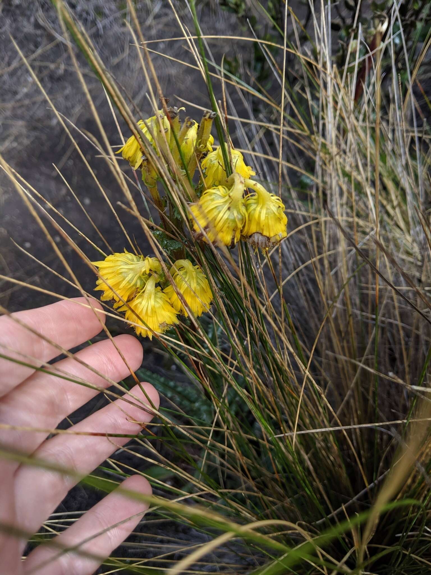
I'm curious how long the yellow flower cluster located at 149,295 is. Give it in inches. 1.9 in
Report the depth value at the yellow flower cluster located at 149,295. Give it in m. 0.208 m
